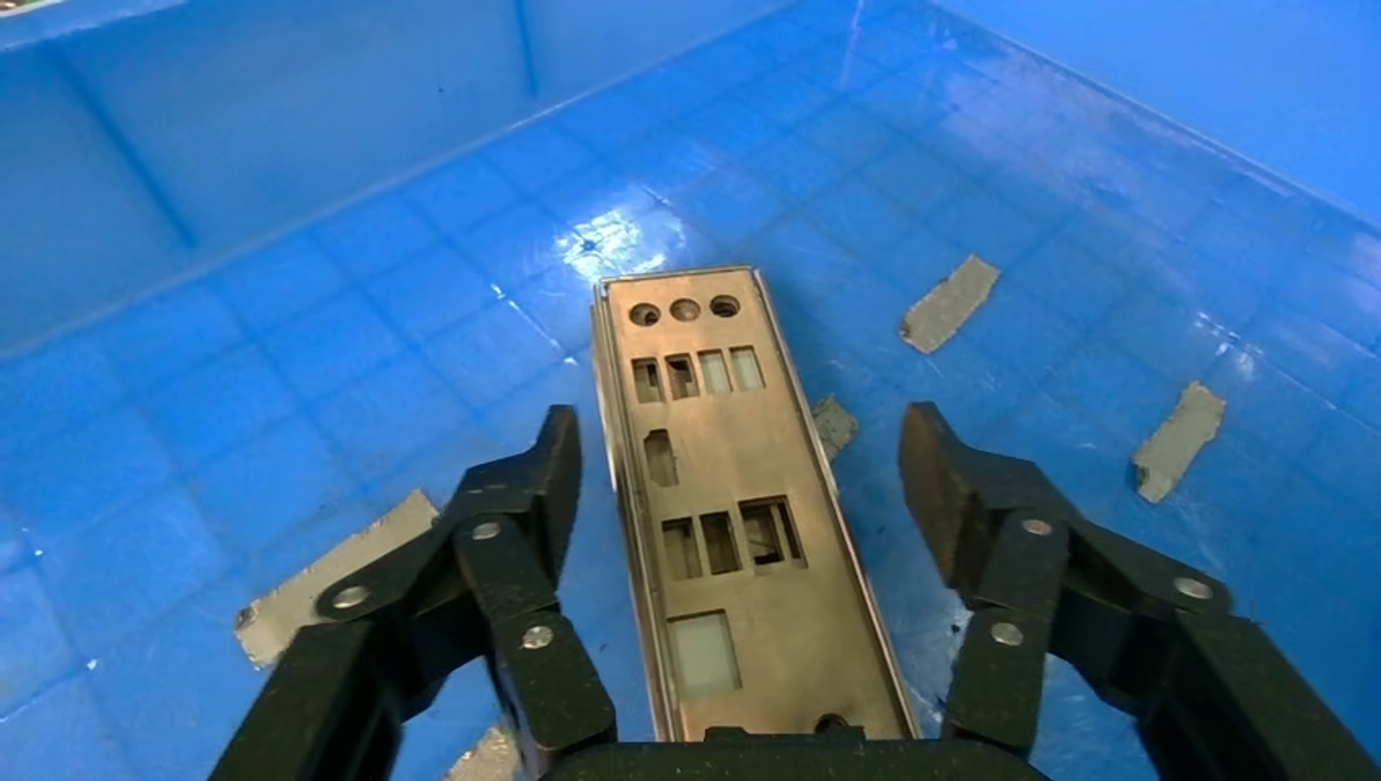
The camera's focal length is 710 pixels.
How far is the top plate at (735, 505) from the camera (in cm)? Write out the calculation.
Real size ≈ 4.8 cm
Edges: (626, 531), (836, 494)
Size in pixels = √((836 - 626)² + (531 - 494)²) = 213 px
Distance = focal length · real size / size in pixels = 710 · 4.8 / 213 = 16.0 cm
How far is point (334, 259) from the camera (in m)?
0.20
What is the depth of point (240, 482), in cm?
16.4
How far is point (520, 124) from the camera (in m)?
0.24
